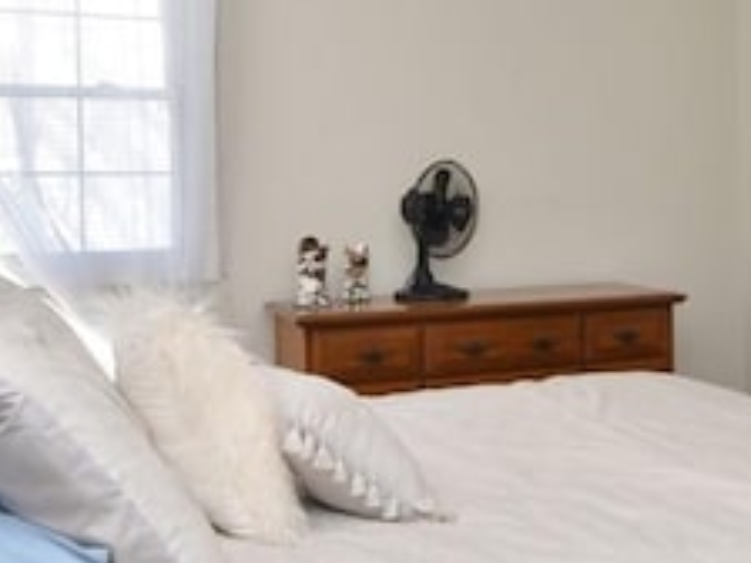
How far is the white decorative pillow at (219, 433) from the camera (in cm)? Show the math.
Edge pixels: (136, 295), (296, 538)
Real size ≈ 44.1 cm
Size in pixels = sqrt((296 - 136)^2 + (538 - 295)^2) = 291 px
Focal length ≈ 1050 px
Distance = focal length * real size / size in pixels = 1050 * 44.1 / 291 = 159.1 cm
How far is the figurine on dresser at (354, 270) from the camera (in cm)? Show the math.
Edge pixels: (356, 244), (356, 305)
Real size ≈ 22.3 cm
Size in pixels = 305 - 244 = 61 px
Distance = focal length * real size / size in pixels = 1050 * 22.3 / 61 = 383.9 cm
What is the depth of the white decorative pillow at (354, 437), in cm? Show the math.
Edge pixels: (279, 367), (396, 522)
Real size ≈ 31.5 cm
Size in pixels = sqrt((396 - 279)^2 + (522 - 367)^2) = 194 px
Distance = focal length * real size / size in pixels = 1050 * 31.5 / 194 = 170.5 cm
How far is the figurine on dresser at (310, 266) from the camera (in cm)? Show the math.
Edge pixels: (311, 234), (312, 306)
Real size ≈ 25.8 cm
Size in pixels = sqrt((312 - 311)^2 + (306 - 234)^2) = 72 px
Distance = focal length * real size / size in pixels = 1050 * 25.8 / 72 = 376.2 cm
